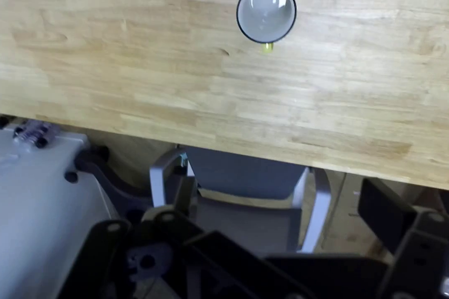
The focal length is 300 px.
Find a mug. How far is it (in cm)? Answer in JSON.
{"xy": [266, 17], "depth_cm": 56.5}
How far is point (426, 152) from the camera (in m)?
0.705
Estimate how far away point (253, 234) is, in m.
1.231
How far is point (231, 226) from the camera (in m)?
1.266
